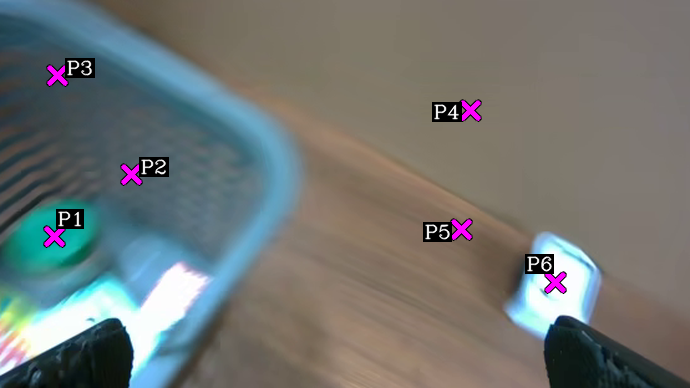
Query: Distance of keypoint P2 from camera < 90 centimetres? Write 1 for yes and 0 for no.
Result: 1
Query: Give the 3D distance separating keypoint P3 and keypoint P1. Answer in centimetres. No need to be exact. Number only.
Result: 15
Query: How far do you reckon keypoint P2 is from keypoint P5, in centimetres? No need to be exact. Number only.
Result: 50
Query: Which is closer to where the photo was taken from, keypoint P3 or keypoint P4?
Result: keypoint P3
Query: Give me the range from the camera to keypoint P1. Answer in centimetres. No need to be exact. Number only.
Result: 38
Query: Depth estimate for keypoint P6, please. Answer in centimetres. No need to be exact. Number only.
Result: 58
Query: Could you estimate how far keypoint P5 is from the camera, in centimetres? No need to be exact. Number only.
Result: 68
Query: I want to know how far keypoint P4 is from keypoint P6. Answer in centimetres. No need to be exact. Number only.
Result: 28
